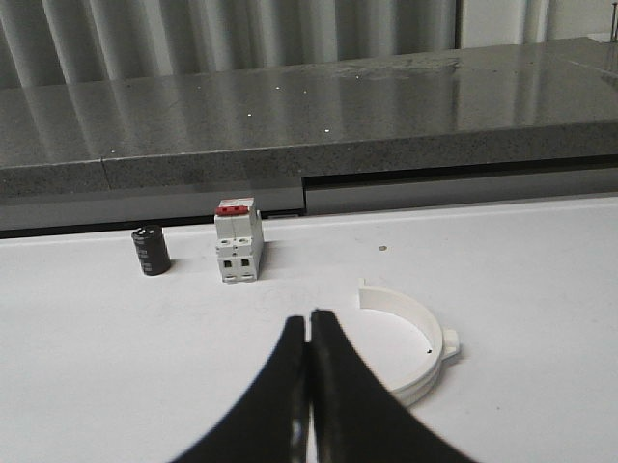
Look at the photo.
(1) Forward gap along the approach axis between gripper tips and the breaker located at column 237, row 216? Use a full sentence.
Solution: Counting only the direction the gripper points, the breaker located at column 237, row 216 is ahead of the jaw tips by 0.335 m.
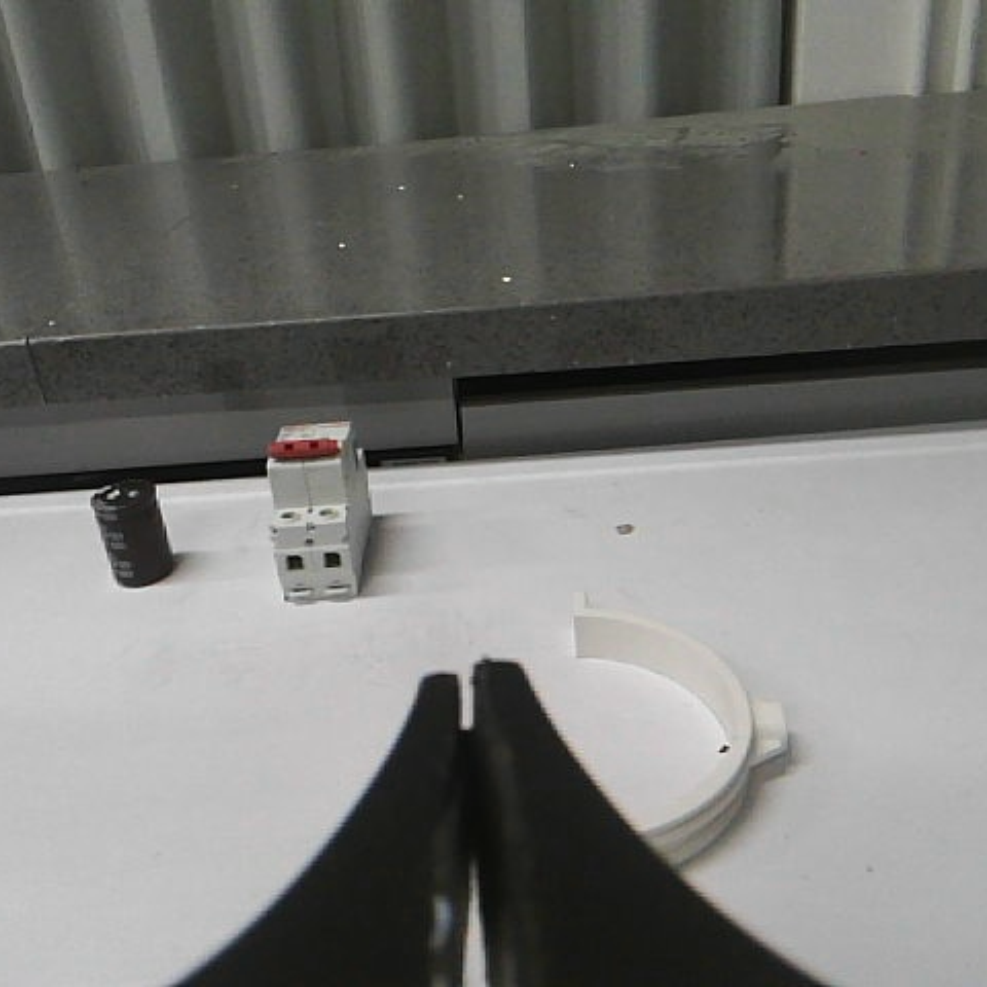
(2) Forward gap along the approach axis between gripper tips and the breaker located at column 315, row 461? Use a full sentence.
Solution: Counting only the direction the gripper points, the breaker located at column 315, row 461 is ahead of the jaw tips by 0.337 m.
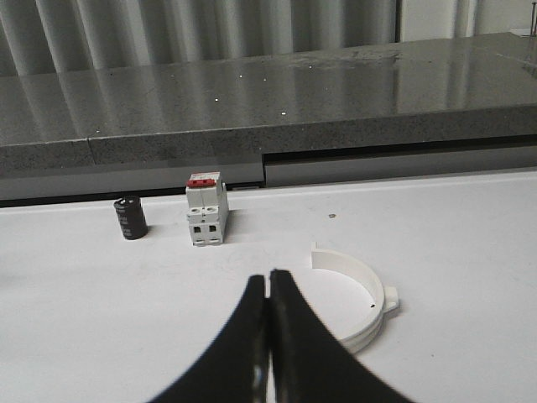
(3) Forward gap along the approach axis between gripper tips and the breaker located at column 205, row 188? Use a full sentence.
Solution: Counting only the direction the gripper points, the breaker located at column 205, row 188 is ahead of the jaw tips by 0.335 m.
